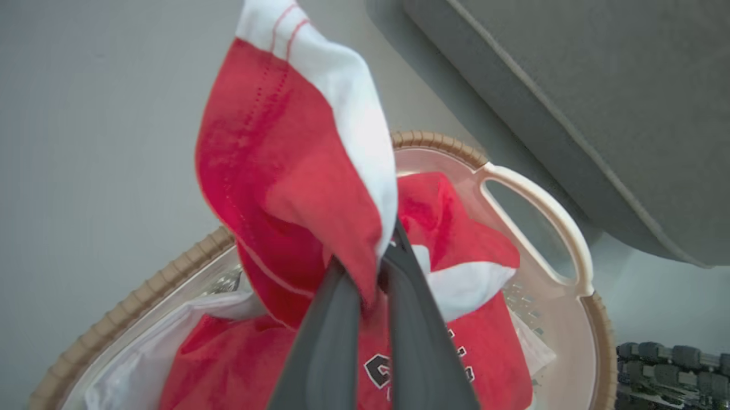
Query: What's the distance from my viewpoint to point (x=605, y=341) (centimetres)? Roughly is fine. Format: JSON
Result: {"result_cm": 18}
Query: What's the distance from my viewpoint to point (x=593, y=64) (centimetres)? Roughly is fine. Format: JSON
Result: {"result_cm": 23}
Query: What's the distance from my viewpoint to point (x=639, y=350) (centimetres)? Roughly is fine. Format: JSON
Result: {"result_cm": 28}
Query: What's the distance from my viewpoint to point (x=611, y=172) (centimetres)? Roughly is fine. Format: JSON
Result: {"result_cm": 27}
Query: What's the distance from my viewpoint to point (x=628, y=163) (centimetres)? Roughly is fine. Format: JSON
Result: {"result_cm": 26}
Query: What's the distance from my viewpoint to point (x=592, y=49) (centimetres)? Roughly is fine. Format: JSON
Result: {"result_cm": 23}
